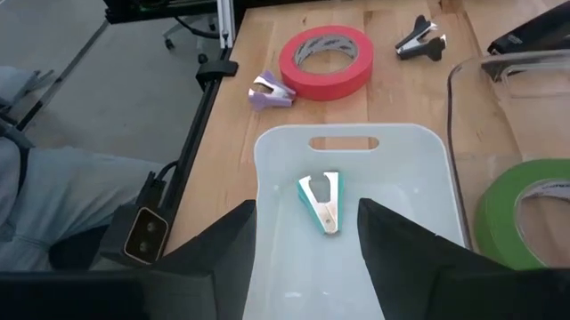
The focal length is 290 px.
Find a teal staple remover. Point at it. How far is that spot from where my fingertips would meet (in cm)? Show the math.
Where the fingertips would meet: at (310, 211), depth ≈ 10.9 cm
Teal staple remover: at (325, 212), depth ≈ 25.3 cm
Forward = object depth - fingertip depth = 25.3 - 10.9 = 14.4 cm
Right of the fingertips ≈ 2.7 cm
Down from the fingertips ≈ 2.5 cm
Total distance = √(forward² + right² + down²) = √(14.4² + 2.7² + 2.5²) = 14.9 cm
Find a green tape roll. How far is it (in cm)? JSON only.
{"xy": [537, 178], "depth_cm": 22.9}
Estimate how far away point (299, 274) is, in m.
0.24
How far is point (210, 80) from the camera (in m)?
0.41
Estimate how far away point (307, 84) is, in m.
0.34
